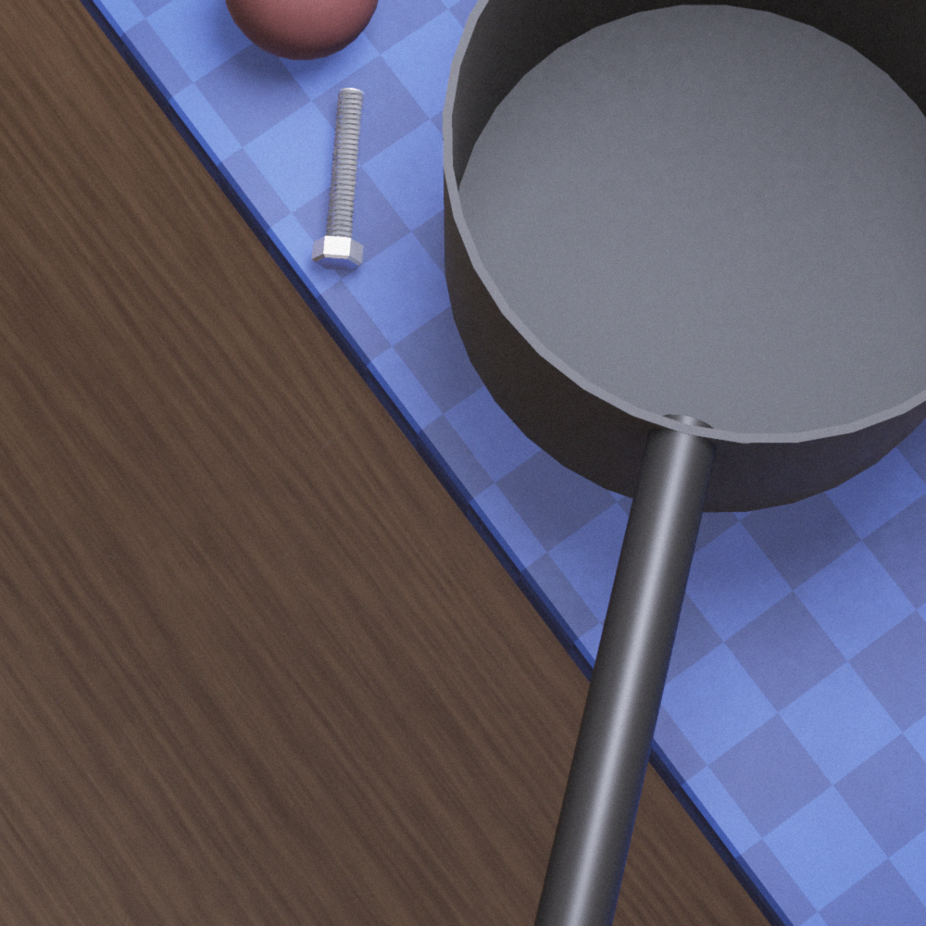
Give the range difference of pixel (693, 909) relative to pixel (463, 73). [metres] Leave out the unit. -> 0.791
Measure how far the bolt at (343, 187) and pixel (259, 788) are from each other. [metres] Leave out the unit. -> 0.783
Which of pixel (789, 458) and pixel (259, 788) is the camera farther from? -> pixel (259, 788)
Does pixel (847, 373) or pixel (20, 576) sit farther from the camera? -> pixel (20, 576)
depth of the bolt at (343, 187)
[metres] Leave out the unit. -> 0.920
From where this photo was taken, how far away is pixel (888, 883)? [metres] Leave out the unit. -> 0.879
